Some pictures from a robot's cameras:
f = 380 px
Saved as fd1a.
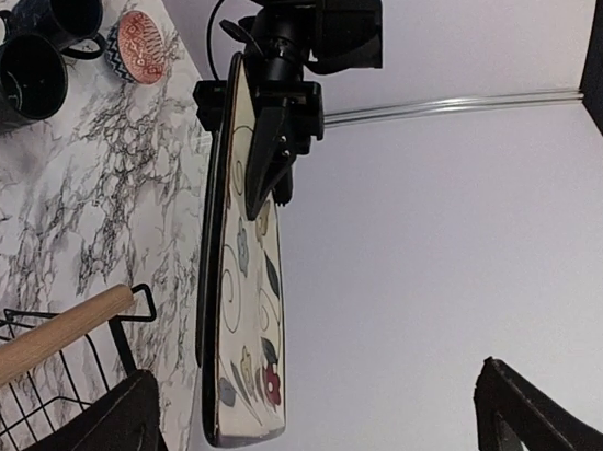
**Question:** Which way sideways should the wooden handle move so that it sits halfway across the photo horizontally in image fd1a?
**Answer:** right

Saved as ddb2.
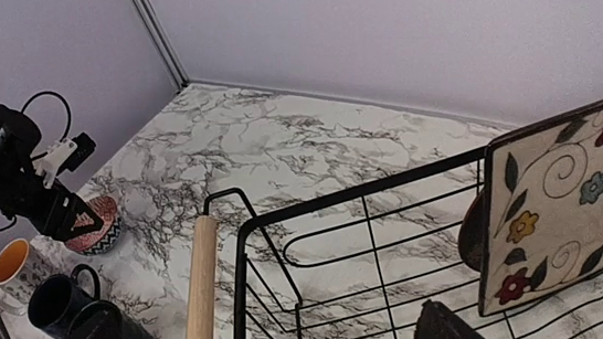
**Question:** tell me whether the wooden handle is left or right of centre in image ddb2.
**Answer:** left

